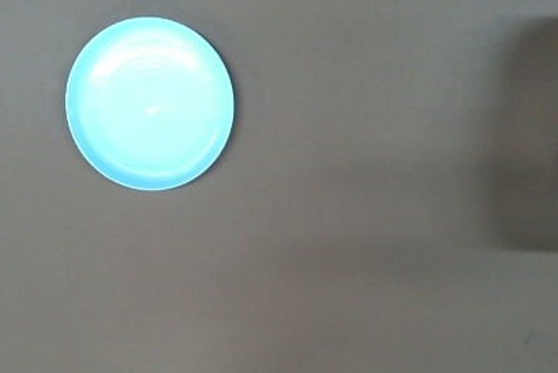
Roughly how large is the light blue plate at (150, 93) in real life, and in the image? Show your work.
Actual size ≈ 18.5 cm
Edge pixels: (89, 43), (210, 164)
Apparent size = sqrt((210 - 89)^2 + (164 - 43)^2) = 171 px
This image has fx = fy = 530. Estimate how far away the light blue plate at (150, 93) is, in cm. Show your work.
Distance = focal length * actual size / apparent size = 530 * 18.5 / 171 = 57.3 cm
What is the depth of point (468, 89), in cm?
57.4
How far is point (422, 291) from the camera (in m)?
0.626
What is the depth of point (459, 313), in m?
0.630
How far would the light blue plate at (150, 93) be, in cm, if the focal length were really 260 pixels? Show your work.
Distance = focal length * actual size / apparent size = 260 * 18.5 / 171 = 28.1 cm
